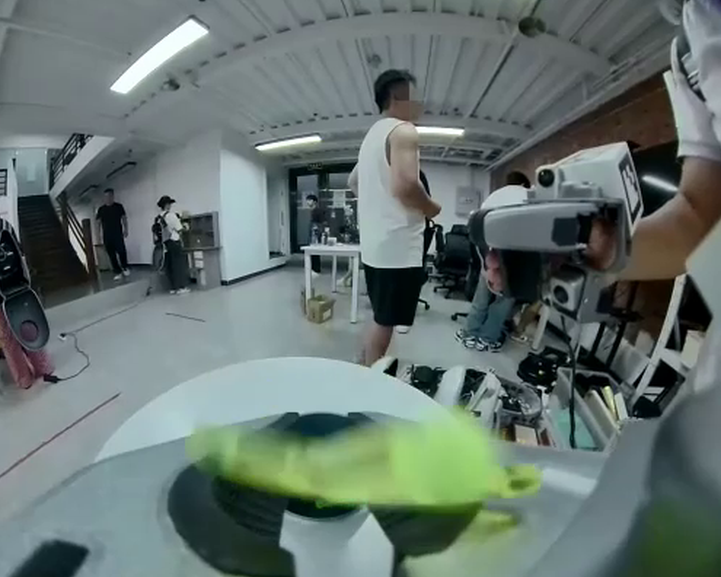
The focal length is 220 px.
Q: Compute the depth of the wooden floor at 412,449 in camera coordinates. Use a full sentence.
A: I can't see the wooden floor here.
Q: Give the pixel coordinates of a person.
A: 394,216
